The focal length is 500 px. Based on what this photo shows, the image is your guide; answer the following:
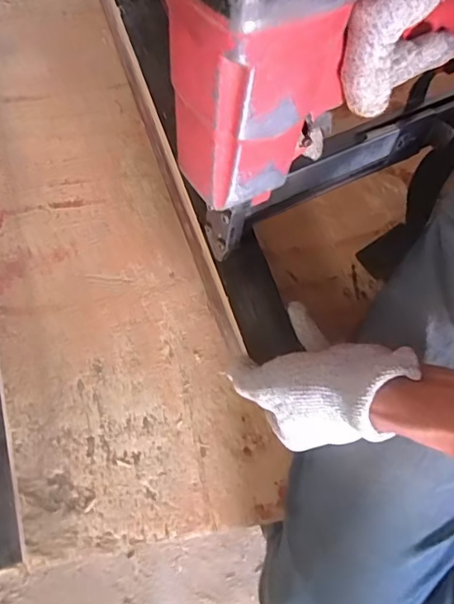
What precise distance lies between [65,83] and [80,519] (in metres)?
0.431

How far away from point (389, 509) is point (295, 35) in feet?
1.124

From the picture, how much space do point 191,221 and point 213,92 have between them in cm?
22.2

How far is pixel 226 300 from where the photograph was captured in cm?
42.7

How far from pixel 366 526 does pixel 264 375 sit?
14.8 cm

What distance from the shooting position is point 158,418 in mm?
460

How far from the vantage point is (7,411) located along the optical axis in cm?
44.2

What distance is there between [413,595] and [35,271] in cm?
41.5

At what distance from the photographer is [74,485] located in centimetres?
43.9

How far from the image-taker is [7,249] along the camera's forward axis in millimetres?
464

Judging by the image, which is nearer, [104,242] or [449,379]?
[449,379]

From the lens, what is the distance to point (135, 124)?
0.510 meters

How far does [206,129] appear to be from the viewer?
0.864 ft

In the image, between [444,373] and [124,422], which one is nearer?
[444,373]

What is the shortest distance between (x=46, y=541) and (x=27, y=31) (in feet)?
1.701

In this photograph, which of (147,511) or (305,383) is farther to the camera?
(147,511)

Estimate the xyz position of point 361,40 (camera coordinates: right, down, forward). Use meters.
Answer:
(0.072, -0.142, 0.270)

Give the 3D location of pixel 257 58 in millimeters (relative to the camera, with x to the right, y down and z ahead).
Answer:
(13, -110, 222)

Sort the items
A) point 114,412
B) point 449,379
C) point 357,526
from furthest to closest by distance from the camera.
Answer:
1. point 114,412
2. point 357,526
3. point 449,379

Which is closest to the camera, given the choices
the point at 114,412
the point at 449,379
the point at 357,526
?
the point at 449,379

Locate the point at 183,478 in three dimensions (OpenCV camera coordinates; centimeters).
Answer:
(-4.1, 15.8, 45.4)

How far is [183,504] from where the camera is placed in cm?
44.9

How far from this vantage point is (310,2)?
0.690 ft
